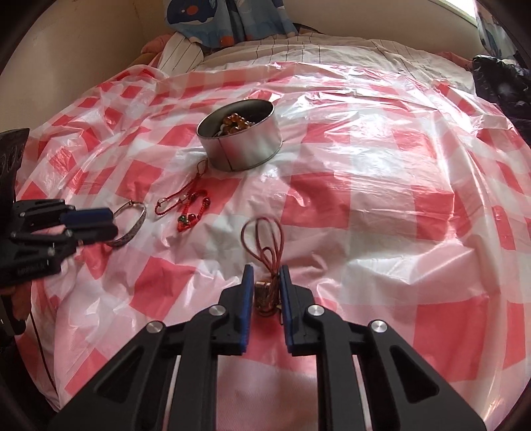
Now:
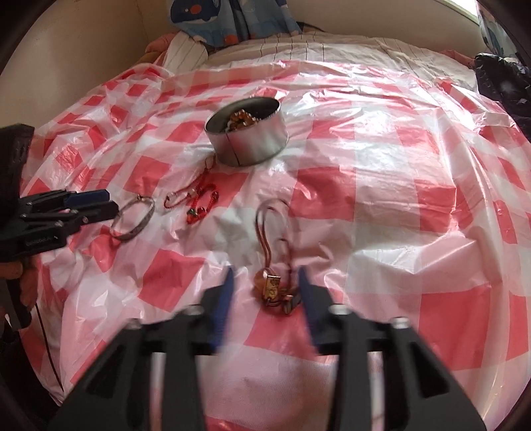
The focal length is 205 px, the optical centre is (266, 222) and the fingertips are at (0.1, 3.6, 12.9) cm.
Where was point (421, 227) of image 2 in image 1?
[418, 235]
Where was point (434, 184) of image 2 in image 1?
[431, 190]
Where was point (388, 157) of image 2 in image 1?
[384, 162]
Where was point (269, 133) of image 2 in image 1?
[262, 137]
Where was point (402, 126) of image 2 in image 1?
[398, 129]
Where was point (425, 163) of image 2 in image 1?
[422, 168]
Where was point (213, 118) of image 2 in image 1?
[206, 122]
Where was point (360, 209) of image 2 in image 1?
[355, 217]
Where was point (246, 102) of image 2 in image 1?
[239, 105]
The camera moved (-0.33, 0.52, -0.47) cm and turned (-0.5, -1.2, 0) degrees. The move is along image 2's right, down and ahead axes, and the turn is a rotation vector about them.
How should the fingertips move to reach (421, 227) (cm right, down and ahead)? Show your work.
In image 1: (418, 235)
Lens distortion: too large to triangulate
Depth by eye: about 13.2 cm
Right of the camera: about 12.7 cm
Down from the camera: about 0.4 cm
Offset = (right, down, depth) - fingertips = (12.7, 0.4, 13.2) - (0.1, 3.6, 12.9) = (12.6, -3.2, 0.3) cm
Between the fingers? no
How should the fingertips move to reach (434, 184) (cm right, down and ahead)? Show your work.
In image 1: (431, 190)
Lens distortion: too large to triangulate
Depth by eye: about 14.4 cm
Right of the camera: about 15.9 cm
Down from the camera: about -3.6 cm
Offset = (right, down, depth) - fingertips = (15.9, -3.6, 14.4) - (0.1, 3.6, 12.9) = (15.8, -7.2, 1.5) cm
Between the fingers? no
